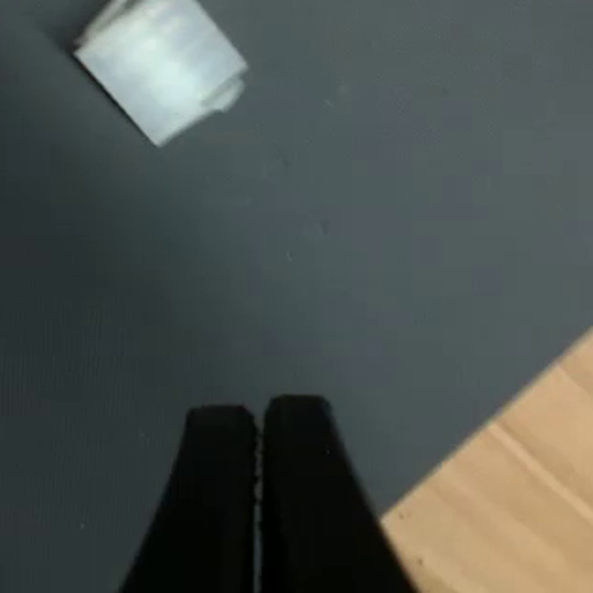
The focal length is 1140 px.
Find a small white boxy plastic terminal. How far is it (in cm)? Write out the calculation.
Pixel: (153, 48)
Edge pixels: (111, 0), (209, 112)
Size in the image = √((209 − 111)² + (112 − 0)²) = 149 px
True size ≈ 3.0 cm
Depth = focal length × true size / size in the image = 1140 × 3.0 / 149 = 23.0 cm
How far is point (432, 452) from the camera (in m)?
0.267
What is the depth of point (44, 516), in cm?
25.9
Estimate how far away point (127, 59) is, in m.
0.227
